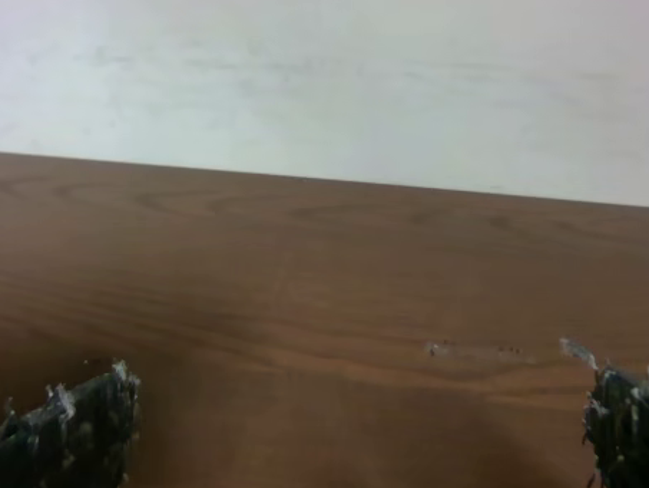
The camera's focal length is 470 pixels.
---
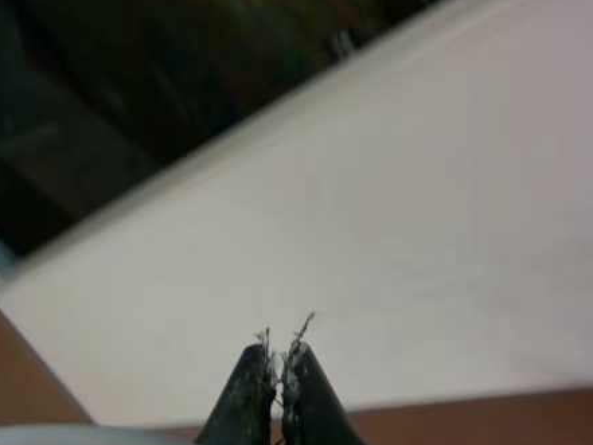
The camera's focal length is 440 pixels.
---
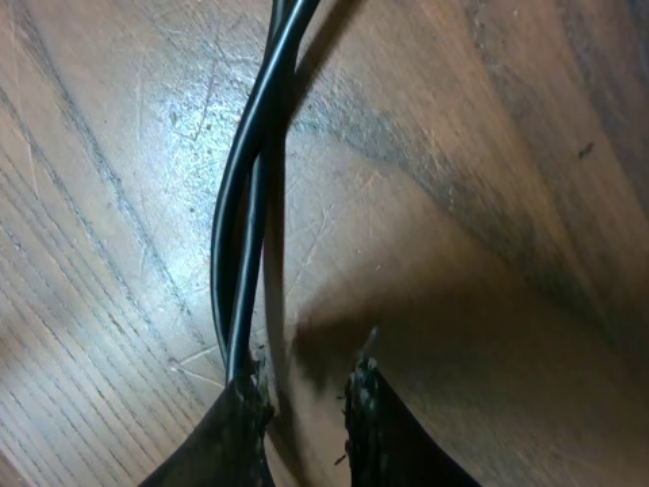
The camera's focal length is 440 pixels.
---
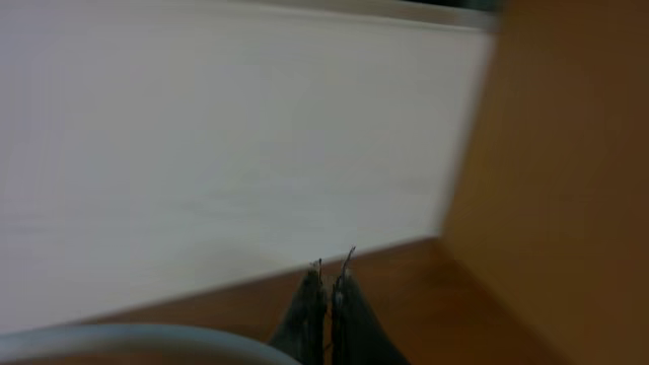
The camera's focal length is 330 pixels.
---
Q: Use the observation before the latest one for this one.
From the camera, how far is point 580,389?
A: That's 94 mm.
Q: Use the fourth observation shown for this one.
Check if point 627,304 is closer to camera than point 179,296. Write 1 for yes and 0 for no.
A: 1
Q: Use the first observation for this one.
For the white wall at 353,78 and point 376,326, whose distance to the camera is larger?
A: I'd go with the white wall at 353,78.
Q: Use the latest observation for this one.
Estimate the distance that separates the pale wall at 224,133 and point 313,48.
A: They're about 136 mm apart.
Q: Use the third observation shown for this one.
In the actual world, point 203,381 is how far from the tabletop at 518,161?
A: Around 91 mm, point to point.
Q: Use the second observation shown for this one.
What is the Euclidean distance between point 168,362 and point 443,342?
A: Looks like 419 mm.
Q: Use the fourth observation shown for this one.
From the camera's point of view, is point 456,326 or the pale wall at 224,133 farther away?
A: Point 456,326, I'd say.
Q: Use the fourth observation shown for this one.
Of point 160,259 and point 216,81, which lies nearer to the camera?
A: It's point 216,81.
